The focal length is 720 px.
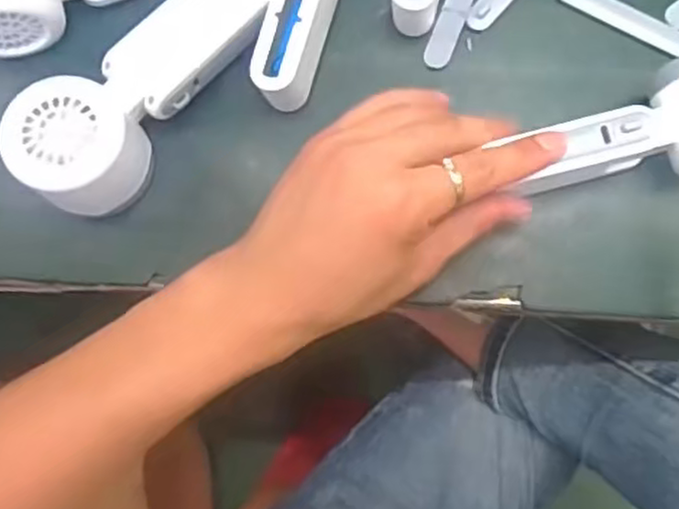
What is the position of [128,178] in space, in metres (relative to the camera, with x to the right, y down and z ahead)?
(-0.105, -0.039, 0.372)

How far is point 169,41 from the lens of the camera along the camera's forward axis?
379mm

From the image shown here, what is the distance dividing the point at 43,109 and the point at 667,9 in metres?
0.328

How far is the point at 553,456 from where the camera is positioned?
530 millimetres

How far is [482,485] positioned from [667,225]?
0.247 meters

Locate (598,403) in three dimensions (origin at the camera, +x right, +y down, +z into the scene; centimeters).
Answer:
(16.5, 9.5, 44.8)

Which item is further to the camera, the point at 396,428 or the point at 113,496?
the point at 113,496

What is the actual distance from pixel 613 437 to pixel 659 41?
241 mm

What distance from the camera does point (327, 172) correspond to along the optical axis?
31.0cm

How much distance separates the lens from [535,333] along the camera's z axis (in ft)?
1.599

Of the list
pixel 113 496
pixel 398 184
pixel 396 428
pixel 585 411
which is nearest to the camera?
pixel 398 184

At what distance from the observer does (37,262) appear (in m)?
0.447

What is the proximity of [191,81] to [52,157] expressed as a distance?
0.252ft

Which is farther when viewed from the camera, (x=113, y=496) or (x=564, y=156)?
(x=113, y=496)

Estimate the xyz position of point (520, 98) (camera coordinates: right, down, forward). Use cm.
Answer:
(10.2, -8.8, 39.3)

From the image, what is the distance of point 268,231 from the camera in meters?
0.321

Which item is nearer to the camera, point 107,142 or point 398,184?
point 398,184

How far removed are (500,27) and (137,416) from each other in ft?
0.887

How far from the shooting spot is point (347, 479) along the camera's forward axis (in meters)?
0.501

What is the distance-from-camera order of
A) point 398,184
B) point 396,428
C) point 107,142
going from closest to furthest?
point 398,184
point 107,142
point 396,428

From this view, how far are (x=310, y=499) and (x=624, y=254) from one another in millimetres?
278

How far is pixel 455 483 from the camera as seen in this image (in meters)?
0.501

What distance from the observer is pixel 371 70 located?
0.395m
